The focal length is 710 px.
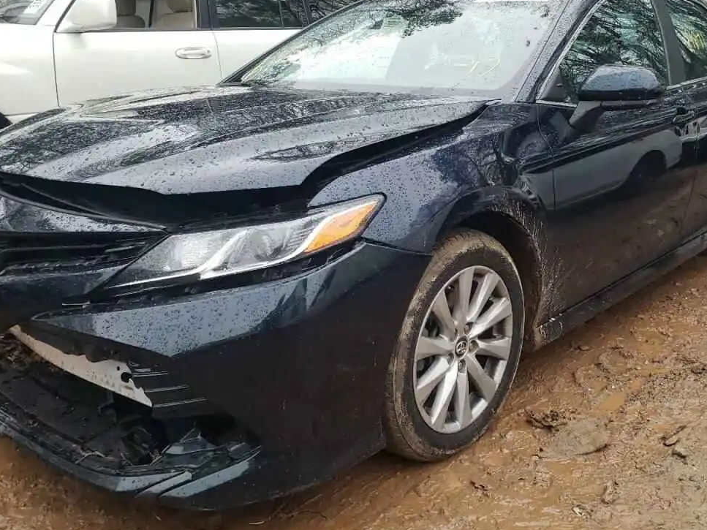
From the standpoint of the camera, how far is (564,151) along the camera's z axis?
254 centimetres

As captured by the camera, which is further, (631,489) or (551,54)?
(551,54)

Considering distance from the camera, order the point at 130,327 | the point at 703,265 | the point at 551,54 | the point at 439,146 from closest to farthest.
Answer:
1. the point at 130,327
2. the point at 439,146
3. the point at 551,54
4. the point at 703,265

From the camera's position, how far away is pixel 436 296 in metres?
2.12

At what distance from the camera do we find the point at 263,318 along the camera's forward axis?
1.72 metres

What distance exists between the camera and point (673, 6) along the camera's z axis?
3531mm

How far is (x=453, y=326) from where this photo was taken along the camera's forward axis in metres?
2.23

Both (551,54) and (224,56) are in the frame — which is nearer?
(551,54)

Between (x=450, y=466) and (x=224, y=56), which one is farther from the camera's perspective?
(x=224, y=56)

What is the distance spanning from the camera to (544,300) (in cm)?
260

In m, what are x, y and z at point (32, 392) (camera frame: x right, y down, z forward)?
(-0.93, 0.37, 2.11)

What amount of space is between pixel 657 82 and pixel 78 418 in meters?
2.26

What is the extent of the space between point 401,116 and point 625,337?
1.79 m

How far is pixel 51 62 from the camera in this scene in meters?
3.98

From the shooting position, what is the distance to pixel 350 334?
1.86 metres

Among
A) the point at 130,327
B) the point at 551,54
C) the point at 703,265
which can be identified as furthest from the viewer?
the point at 703,265

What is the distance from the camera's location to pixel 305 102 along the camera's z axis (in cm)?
249

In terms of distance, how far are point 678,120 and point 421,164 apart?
1.72m

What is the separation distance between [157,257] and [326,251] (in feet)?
1.36

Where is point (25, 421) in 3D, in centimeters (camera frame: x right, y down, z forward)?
(-90, 43, 200)

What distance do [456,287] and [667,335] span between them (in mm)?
1661

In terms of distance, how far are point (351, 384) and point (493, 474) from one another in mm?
719

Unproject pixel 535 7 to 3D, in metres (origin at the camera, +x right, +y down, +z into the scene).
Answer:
(0.75, -1.06, 2.88)
